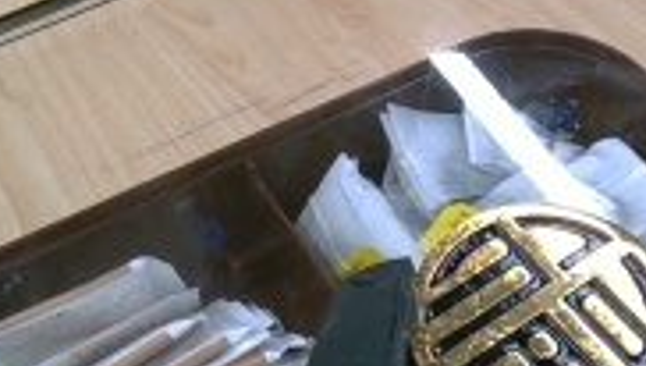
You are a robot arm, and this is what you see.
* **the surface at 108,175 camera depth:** 0.335 metres
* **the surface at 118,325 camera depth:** 0.227 metres
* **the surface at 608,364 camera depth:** 0.081 metres
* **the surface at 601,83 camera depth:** 0.265 metres
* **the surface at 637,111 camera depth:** 0.254 metres
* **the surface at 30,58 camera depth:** 0.392 metres
